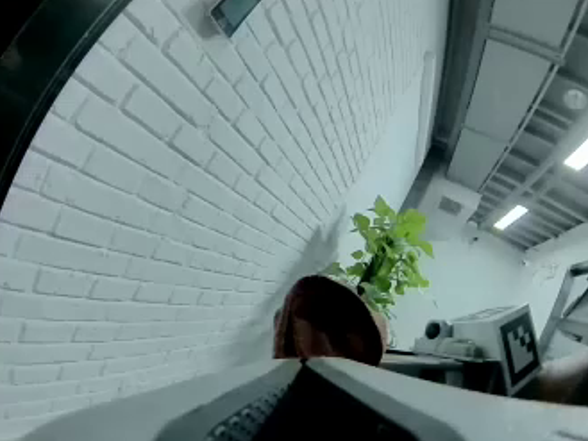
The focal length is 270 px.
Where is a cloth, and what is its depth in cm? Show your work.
Location: (329, 318)
Edges: (276, 316), (376, 322)
Size in the image = √((376 - 276)² + (322 - 316)²) = 100 px
Real size ≈ 6.5 cm
Distance = focal length × real size / size in the image = 270 × 6.5 / 100 = 17.6 cm
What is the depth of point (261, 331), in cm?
141.0
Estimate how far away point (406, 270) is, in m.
1.436
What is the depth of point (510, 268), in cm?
451.5
